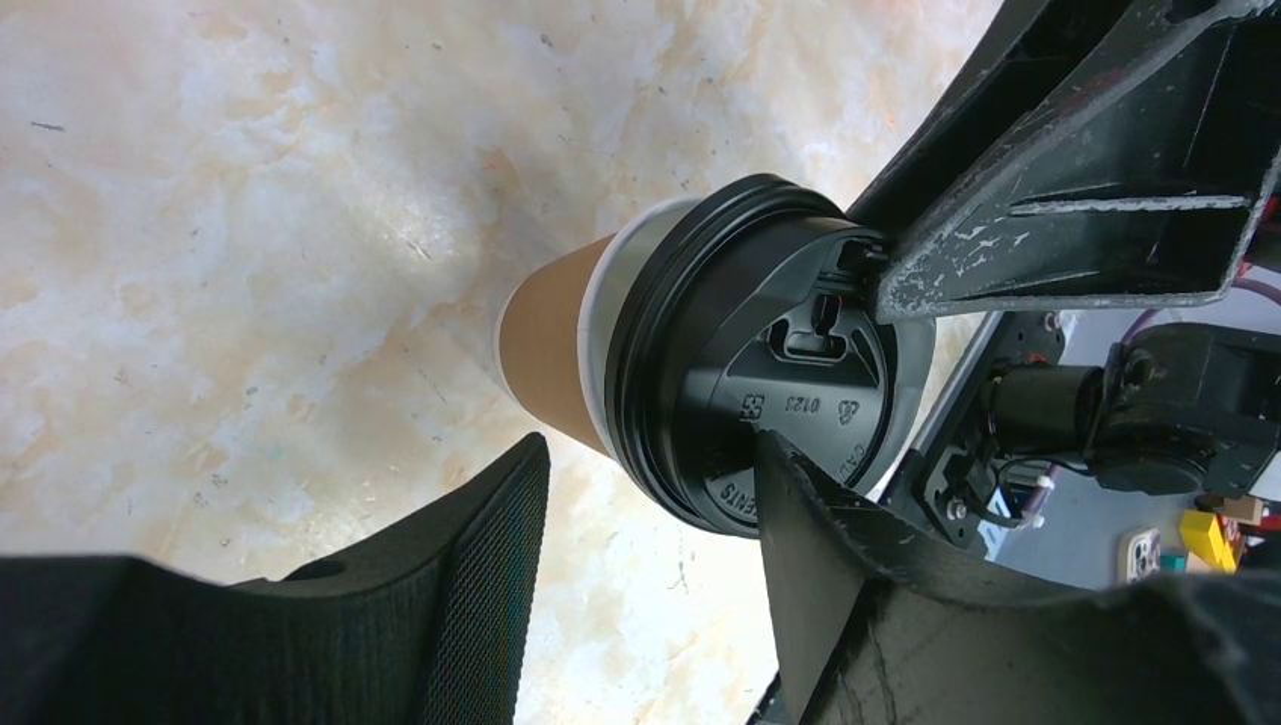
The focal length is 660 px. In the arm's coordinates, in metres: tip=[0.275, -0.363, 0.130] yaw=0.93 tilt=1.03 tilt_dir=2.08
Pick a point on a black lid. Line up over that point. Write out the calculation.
Black lid: pixel (750, 348)
Spot straight below the gripper: (651, 447)
Error right in the image ~ 0.009 m
Error up in the image ~ 0.022 m
Image right, in the arm's axes = (cos(yaw), sin(yaw)) = (cos(0.93), sin(0.93)) = (0.598, 0.802)
Image up, in the arm's axes = (-sin(yaw), cos(yaw)) = (-0.802, 0.598)
Move = error right * image right + error up * image up = 0.009 * (0.598, 0.802) + 0.022 * (-0.802, 0.598) = (-0.012, 0.020) m
Goal = tip + move = (0.275, -0.363) + (-0.012, 0.020) = (0.263, -0.343) m
Length of the move = sqrt((-0.012)**2 + 0.020**2) = 0.023 m
Lined up already (within 0.02 m)? 0.023 >= 0.02, so no
